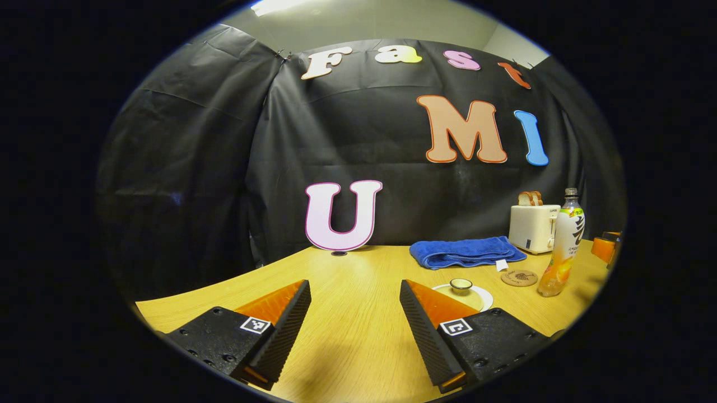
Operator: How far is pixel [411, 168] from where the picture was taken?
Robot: 68.5 centimetres or so.
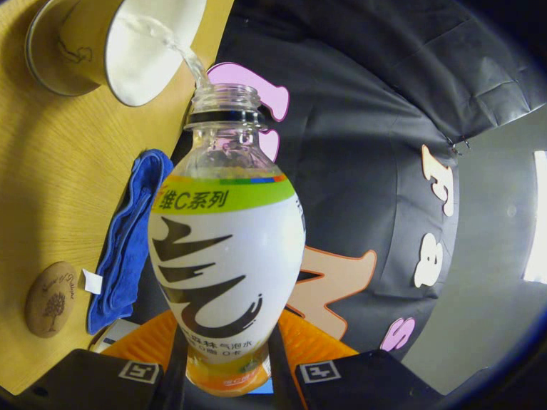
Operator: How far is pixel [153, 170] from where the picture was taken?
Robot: 33.0 centimetres or so.
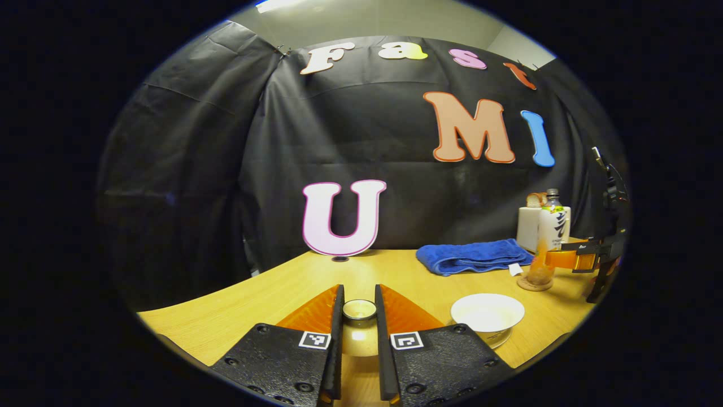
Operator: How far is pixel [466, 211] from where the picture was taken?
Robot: 56.3 centimetres or so.
